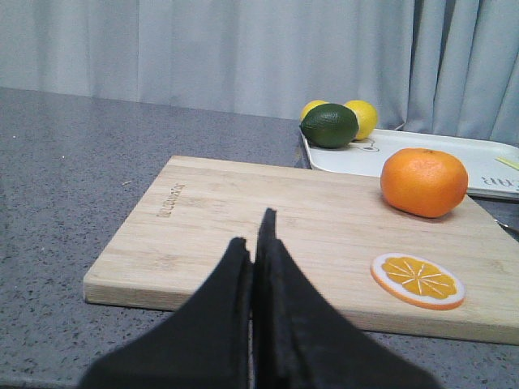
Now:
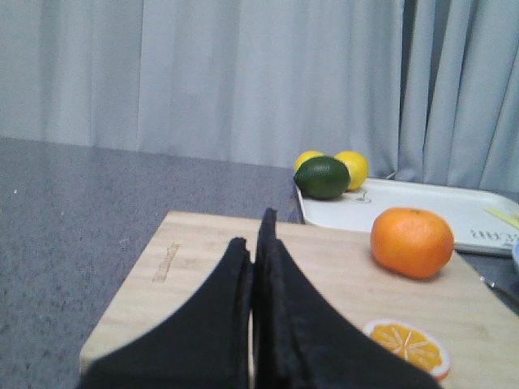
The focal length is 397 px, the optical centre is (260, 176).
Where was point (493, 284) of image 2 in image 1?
[506, 225]
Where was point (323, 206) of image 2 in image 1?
[330, 154]
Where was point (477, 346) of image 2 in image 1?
[491, 279]
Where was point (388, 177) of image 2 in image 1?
[397, 129]
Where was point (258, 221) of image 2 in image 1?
[264, 165]
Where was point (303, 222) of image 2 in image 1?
[310, 168]
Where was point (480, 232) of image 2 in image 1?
[491, 179]
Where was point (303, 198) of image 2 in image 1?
[310, 146]
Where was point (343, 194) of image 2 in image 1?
[350, 144]
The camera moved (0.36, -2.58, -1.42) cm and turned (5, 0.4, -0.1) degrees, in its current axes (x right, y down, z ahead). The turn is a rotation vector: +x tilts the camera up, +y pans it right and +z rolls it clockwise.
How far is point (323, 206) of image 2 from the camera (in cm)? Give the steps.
Match in image 1: (330, 154)
Lens distortion: small
Without the rotation = (330, 154) rotated by (-5, -0.4, 0.1) degrees = (327, 189)
Shift in y = 189 - 206 = -17 px
Pixels from centre = 189 - 176 = 13 px
Depth = (focal length × move down - pixels from centre × move ahead) / shift = (397 × (-2.58) - 13 × (-1.42)) / (-17) = (-1024.26 - (-18.46)) / (-17) = -1005.8 / (-17) = 59.2 cm
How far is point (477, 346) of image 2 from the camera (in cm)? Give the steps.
Match in image 1: (491, 279)
Lens distortion: small
Without the rotation = (491, 279) rotated by (-5, -0.4, 0.1) degrees = (493, 317)
Shift in y = 317 - 346 = -29 px
Pixels from centre = 317 - 176 = 141 px
Depth = (focal length × move down - pixels from centre × move ahead) / shift = (397 × (-2.58) - 141 × (-1.42)) / (-29) = (-1024.26 - (-200.22)) / (-29) = -824.04 / (-29) = 28.4 cm
